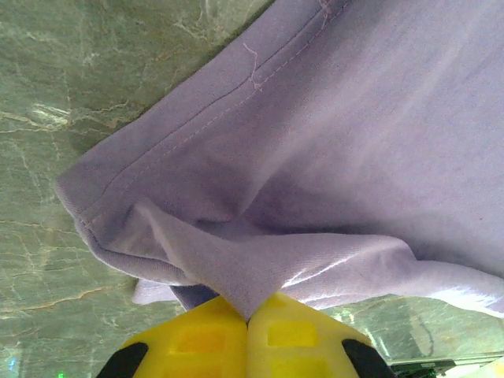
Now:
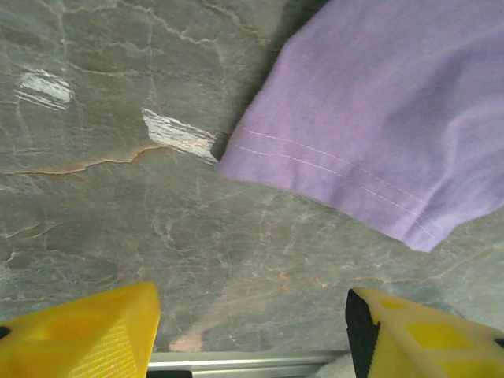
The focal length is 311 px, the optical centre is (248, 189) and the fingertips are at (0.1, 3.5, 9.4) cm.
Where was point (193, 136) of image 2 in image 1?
[114, 284]
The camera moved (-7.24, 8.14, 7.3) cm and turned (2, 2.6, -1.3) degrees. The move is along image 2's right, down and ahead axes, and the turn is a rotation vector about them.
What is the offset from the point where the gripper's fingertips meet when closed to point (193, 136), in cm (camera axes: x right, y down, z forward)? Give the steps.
Match in image 1: (114, 284)
Lens distortion: small
With the camera's turn undone = (114, 284) rotated by (-2, -2.6, 1.3) degrees = (93, 295)
Parallax in y = 295 - 136 = 159 px
Pixels from centre = 295 - 189 = 106 px
Depth = (focal length × move down - pixels from centre × move ahead) / parallax = (311 × 8.14 - 106 × 7.3) / 159 = (2531.54 - 773.8) / 159 = 1757.74 / 159 = 11.1 cm
Right of the camera = (x - centre x) × depth / focal length = (193 - 248) × 11.1 / 311 = -2.0 cm
Down from the camera = (y - centre y) × depth / focal length = (136 - 189) × 11.1 / 311 = -1.9 cm
From the fingertips = (right, down, depth) - fingertips = (-2.0, -1.9, 11.1) - (0.1, 3.5, 9.4) = (-2.1, -5.4, 1.7) cm
Between the fingers? no
